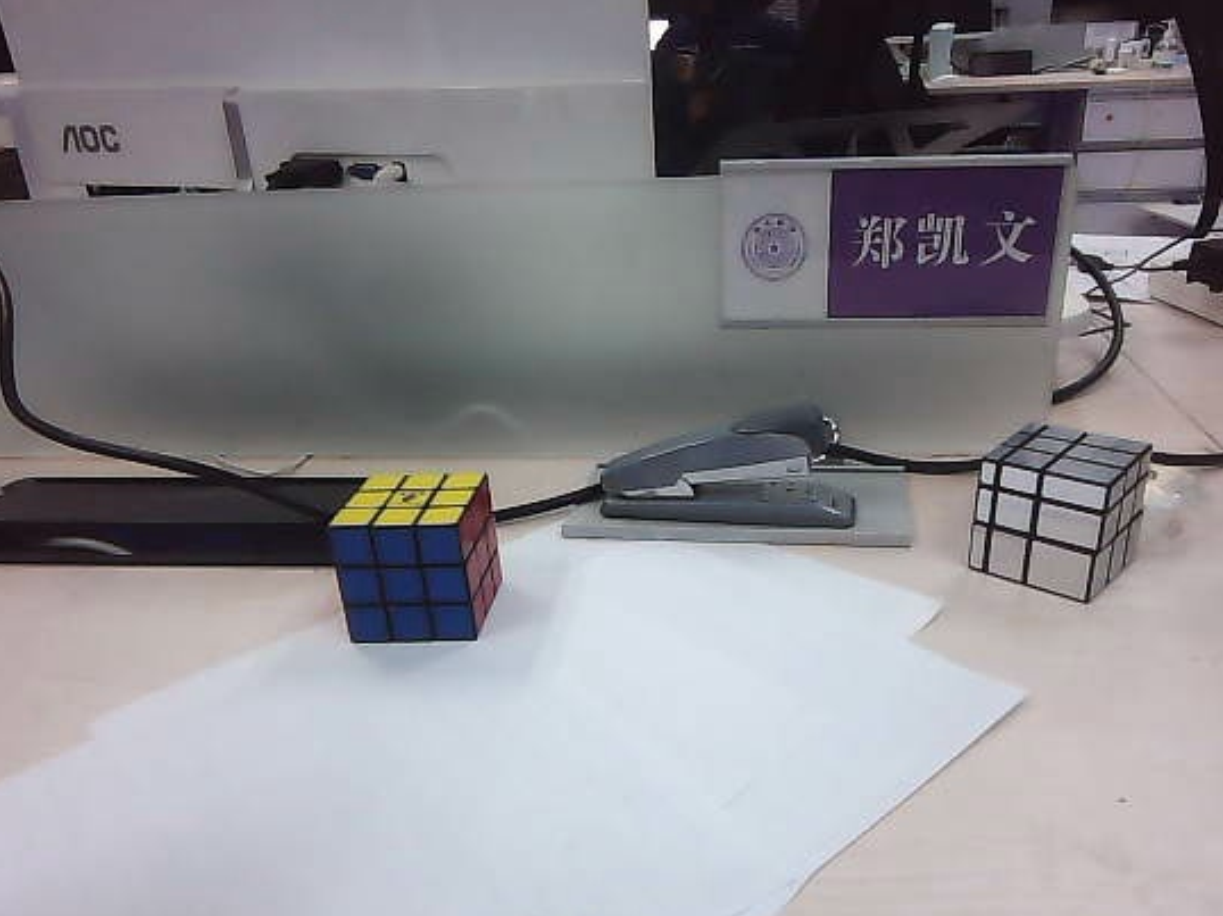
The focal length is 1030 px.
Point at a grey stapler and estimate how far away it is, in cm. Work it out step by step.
Pixel: (739, 473)
Opposite edges: (726, 521), (730, 426)
Apparent size = sqrt((730 - 726)**2 + (521 - 426)**2) = 95 px
Real size ~ 4.9 cm
Depth = focal length * real size / apparent size = 1030 * 4.9 / 95 = 53.1 cm
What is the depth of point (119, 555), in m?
0.548
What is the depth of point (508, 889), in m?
0.322
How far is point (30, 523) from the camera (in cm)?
56.1
